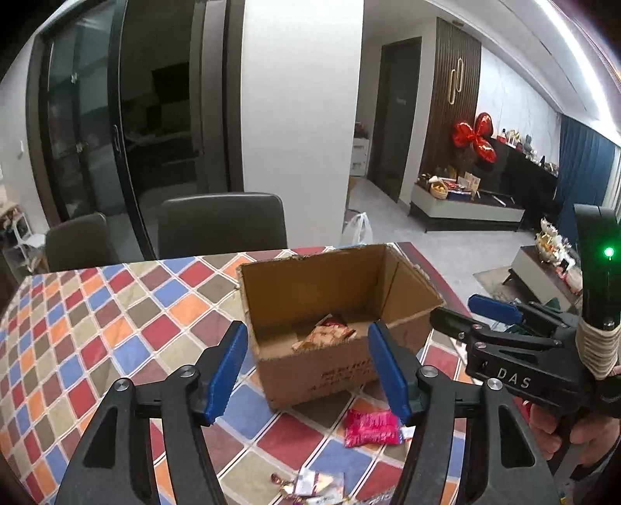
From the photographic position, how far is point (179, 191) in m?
2.598

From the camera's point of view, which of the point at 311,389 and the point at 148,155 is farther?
the point at 148,155

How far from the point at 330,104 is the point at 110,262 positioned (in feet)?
3.828

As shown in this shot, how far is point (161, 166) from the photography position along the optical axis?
92.86 inches

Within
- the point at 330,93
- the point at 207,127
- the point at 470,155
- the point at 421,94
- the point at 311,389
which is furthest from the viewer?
the point at 470,155

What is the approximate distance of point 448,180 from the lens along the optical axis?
1.952 m

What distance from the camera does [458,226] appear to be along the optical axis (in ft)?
7.159

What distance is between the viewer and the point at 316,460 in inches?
9.03

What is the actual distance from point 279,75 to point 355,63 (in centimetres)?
39.4

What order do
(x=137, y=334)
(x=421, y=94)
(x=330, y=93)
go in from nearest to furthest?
(x=137, y=334) → (x=330, y=93) → (x=421, y=94)

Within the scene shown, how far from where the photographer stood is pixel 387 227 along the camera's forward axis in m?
2.167

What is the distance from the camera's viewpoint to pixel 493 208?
2.086m

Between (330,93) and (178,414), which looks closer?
(178,414)

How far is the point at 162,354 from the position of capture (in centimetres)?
33.2

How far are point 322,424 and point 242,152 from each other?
3.860 feet

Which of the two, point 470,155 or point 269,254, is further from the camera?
point 470,155

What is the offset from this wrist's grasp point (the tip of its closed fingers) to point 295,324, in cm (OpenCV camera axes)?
(-2.0, 6.6, 26.2)

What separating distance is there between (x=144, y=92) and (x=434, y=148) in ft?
10.684

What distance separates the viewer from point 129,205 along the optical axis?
115.2cm

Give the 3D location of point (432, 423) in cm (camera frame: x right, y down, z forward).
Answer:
(3.7, 4.8, 5.3)

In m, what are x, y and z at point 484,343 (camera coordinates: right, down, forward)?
(0.094, 0.042, 0.096)

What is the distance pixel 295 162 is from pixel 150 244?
3.706 feet

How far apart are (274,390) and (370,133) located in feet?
11.552

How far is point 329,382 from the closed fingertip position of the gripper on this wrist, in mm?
174

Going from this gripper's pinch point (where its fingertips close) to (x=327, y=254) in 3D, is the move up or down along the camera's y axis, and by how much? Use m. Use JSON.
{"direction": "up", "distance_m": 0.049}

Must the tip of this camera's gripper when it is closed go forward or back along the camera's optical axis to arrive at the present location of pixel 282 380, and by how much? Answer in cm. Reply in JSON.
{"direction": "forward", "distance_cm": 9.3}

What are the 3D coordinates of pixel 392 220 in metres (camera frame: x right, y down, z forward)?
(0.865, -0.440, 2.295)
